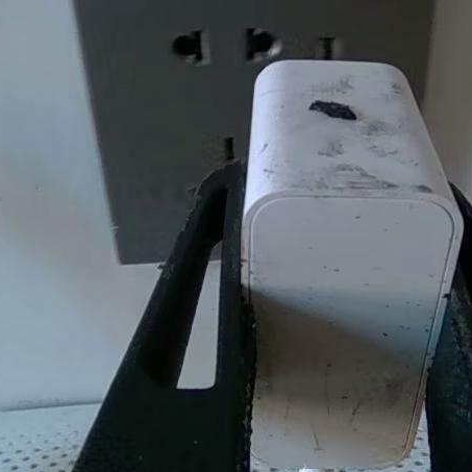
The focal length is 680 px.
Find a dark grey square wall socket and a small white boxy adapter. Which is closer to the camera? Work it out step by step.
Dark grey square wall socket: at (165, 94), depth ≈ 18.9 cm
Small white boxy adapter: at (345, 249), depth ≈ 9.5 cm
Compare the depths: 9.5 < 18.9
Closer to the camera: small white boxy adapter
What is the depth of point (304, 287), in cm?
9.9
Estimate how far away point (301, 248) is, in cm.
9.5
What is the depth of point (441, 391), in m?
0.099
